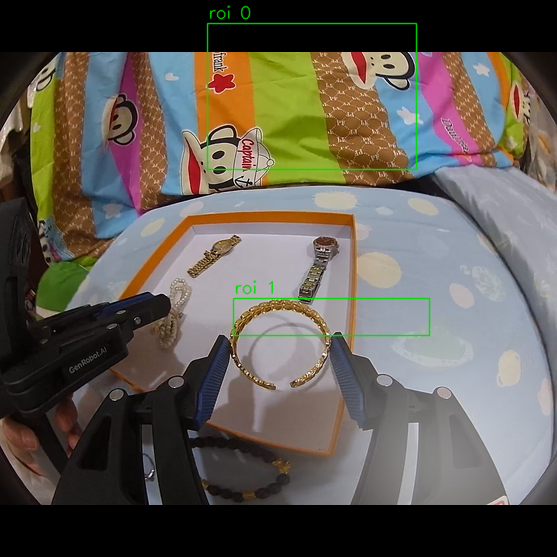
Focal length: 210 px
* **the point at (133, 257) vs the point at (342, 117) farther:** the point at (342, 117)
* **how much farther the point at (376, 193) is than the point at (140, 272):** 9.5 centimetres
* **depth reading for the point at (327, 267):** 19.4 centimetres
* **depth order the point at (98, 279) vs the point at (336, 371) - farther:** the point at (98, 279)
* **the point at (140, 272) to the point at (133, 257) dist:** 11.8 centimetres
